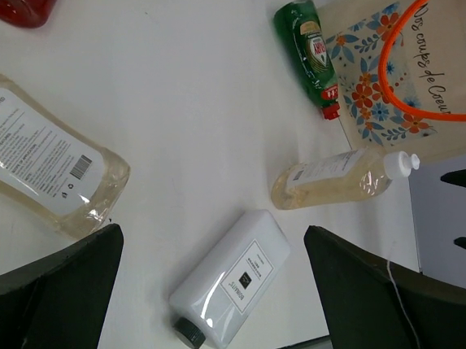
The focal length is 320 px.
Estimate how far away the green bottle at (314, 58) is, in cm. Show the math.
True size: about 6.3 cm
Opposite edges: (293, 66), (327, 55)
Size in the image = sqrt((327 - 293)^2 + (66 - 55)^2) = 36 px
Distance from the camera = focal length * true size / size in the image = 320 * 6.3 / 36 = 56.0 cm
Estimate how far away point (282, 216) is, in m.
0.48
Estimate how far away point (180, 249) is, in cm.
37.2
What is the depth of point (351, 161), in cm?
39.0
